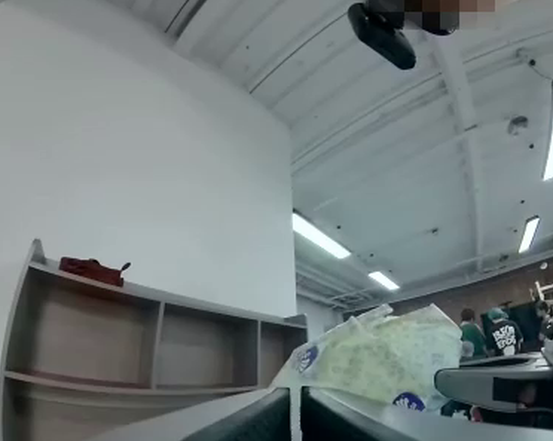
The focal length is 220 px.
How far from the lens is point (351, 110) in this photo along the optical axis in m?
1.627

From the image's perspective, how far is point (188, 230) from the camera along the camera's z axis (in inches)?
31.55

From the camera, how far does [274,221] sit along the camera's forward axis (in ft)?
3.915

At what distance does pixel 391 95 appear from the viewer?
1487mm

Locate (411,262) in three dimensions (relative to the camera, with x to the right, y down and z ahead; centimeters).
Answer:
(215.3, 58.5, 318.6)

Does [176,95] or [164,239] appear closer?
[164,239]

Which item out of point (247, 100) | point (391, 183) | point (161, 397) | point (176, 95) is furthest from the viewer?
point (391, 183)

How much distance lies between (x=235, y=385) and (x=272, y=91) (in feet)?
5.738

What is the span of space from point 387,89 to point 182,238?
5.399 feet

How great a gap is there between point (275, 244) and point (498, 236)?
135.83 inches

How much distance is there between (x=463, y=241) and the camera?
2.665 meters

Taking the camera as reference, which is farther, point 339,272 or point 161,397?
point 339,272

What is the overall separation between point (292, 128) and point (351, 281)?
280.5 cm

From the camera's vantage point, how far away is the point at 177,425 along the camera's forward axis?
5.2 centimetres

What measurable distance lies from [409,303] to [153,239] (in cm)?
433.9

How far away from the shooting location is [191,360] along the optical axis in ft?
1.894

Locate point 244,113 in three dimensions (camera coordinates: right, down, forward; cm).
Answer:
(-20.6, -68.7, 144.1)

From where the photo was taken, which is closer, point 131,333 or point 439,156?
point 131,333

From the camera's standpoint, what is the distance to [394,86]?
143.9 centimetres

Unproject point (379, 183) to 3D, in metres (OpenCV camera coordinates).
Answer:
(0.998, -0.398, 2.117)

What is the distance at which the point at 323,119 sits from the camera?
1.711 m

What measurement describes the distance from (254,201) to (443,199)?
221.2 centimetres

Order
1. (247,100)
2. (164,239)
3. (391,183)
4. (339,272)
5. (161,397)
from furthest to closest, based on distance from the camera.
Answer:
(339,272) → (391,183) → (247,100) → (164,239) → (161,397)
